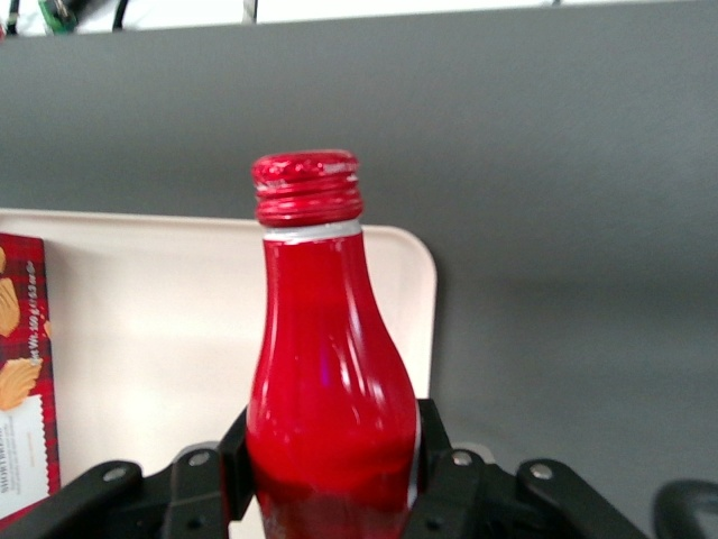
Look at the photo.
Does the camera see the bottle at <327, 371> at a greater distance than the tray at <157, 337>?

No

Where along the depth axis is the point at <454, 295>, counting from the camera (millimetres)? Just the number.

289

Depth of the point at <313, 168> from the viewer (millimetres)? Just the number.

101

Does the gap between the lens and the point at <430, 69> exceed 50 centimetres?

No

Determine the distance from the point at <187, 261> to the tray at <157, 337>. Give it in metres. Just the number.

0.061

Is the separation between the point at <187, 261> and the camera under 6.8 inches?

No

